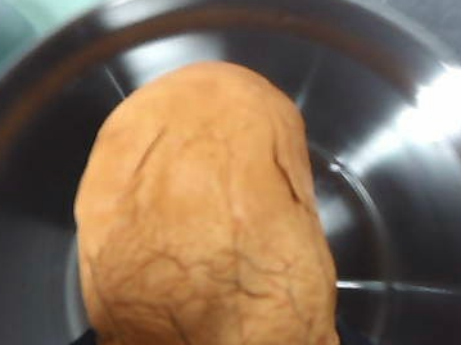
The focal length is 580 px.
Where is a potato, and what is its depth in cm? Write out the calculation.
Location: (207, 278)
Edges: (88, 316), (332, 263)
Span in the image = √((332 − 88)² + (316 − 263)²) = 250 px
Physical span ≈ 4.5 cm
Distance = focal length × physical span / span in the image = 580 × 4.5 / 250 = 10.4 cm
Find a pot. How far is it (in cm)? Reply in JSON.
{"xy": [438, 213], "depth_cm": 16.7}
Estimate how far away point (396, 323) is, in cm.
18.8
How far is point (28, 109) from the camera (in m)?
0.160
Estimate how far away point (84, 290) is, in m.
0.107
